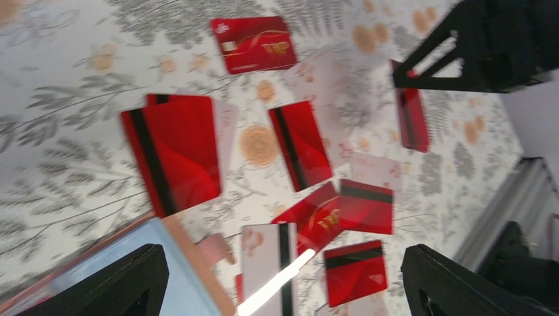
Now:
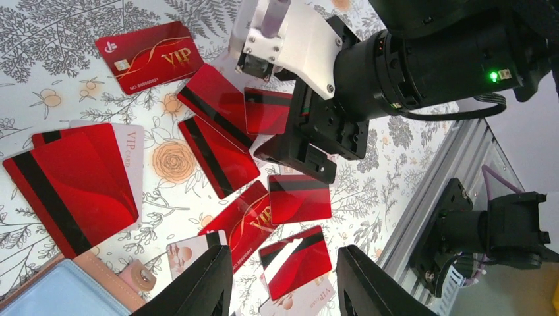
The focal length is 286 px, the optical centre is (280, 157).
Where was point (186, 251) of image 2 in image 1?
[258, 236]
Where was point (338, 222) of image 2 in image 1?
[398, 240]
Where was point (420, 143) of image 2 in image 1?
[482, 178]
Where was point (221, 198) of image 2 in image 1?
[295, 191]
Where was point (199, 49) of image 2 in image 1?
[295, 45]
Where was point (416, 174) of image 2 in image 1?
[476, 209]
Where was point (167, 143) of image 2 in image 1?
[256, 126]
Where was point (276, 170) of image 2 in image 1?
[348, 174]
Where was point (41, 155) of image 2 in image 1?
[151, 114]
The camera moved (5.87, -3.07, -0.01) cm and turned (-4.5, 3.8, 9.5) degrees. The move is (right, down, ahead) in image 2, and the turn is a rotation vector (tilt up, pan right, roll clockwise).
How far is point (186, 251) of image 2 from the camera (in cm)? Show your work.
In image 1: (258, 236)
Lens distortion: small
Corrected for the turn = (258, 236) rotated by (4.5, -3.8, -9.5) degrees = (251, 217)
Shift in x = 251 - 186 = 65 px
Pixels from centre = 251 - 280 = -29 px
Depth = (focal length · move right - pixels from centre · move ahead) / shift = (286 · 5.87 - (-29) · (-0.01)) / 65 = (1678.82 - 0.29) / 65 = 1678.53 / 65 = 25.8 cm
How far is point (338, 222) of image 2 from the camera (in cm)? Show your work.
In image 1: (398, 240)
Lens distortion: small
Corrected for the turn = (398, 240) rotated by (4.5, -3.8, -9.5) degrees = (384, 196)
Shift in x = 384 - 338 = 46 px
Pixels from centre = 384 - 280 = 104 px
Depth = (focal length · move right - pixels from centre · move ahead) / shift = (286 · 5.87 - 104 · (-0.01)) / 46 = (1678.82 - (-1.04)) / 46 = 1679.86 / 46 = 36.5 cm
